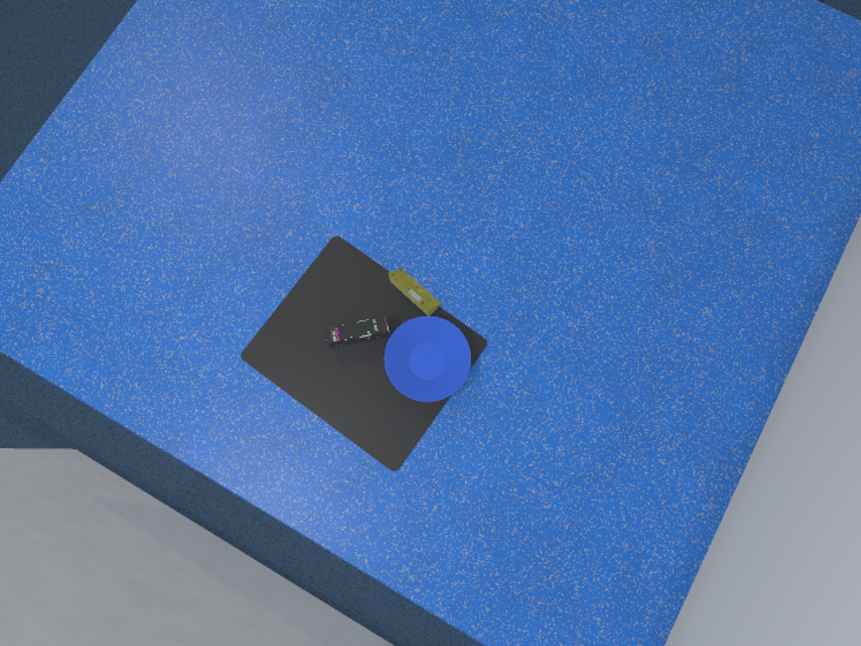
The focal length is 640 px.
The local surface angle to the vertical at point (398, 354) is 52°.
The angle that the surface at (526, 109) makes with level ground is 0°.
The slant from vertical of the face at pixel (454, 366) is 52°.
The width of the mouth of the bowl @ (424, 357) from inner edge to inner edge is 11 cm.
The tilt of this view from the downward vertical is 12°.
